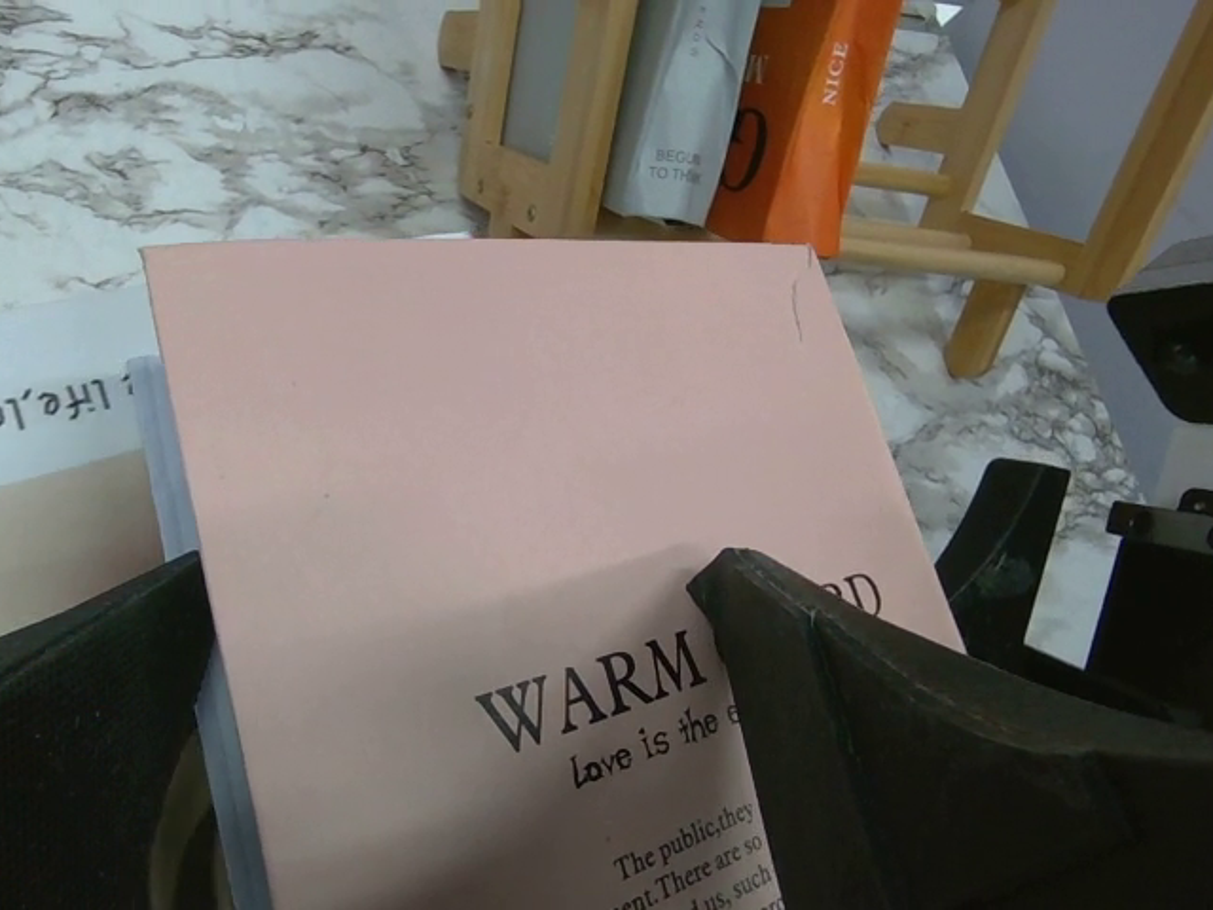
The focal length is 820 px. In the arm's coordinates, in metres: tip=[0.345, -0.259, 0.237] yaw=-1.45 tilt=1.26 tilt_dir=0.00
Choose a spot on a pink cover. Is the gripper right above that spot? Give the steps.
Pink cover: at (501, 421)
Going straight down, the gripper lands at: (465, 567)
Error right in the image ≈ 0.000 m
Error up in the image ≈ 0.021 m
Image right, in the arm's axes = (cos(yaw), sin(yaw)) = (cos(-1.45), sin(-1.45)) = (0.121, -0.993)
Image up, in the arm's axes = (-sin(yaw), cos(yaw)) = (0.993, 0.121)
Move = error right × image right + error up × image up = 0.000 × (0.121, -0.993) + 0.021 × (0.993, 0.121) = (0.021, 0.003) m
Goal = tip + move = (0.345, -0.259) + (0.021, 0.003) = (0.366, -0.256) m
Length of the move = √(0.021² + 0.003²) = 0.021 m
Lined up (within 0.02 m)? 0.021 ≥ 0.02, so no
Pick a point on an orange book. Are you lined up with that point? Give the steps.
Orange book: at (819, 48)
Going straight down, the gripper lands at: (465, 567)
Error right in the image ≈ 0.138 m
Error up in the image ≈ 0.206 m
Image right, in the arm's axes = (cos(yaw), sin(yaw)) = (cos(-1.45), sin(-1.45)) = (0.121, -0.993)
Image up, in the arm's axes = (-sin(yaw), cos(yaw)) = (0.993, 0.121)
Move = error right × image right + error up × image up = 0.138 × (0.121, -0.993) + 0.206 × (0.993, 0.121) = (0.221, -0.112) m
Goal = tip + move = (0.345, -0.259) + (0.221, -0.112) = (0.566, -0.371) m
Length of the move = √(0.221² + (-0.112)²) = 0.248 m
Lined up (within 0.02 m)? 0.248 ≥ 0.02, so no
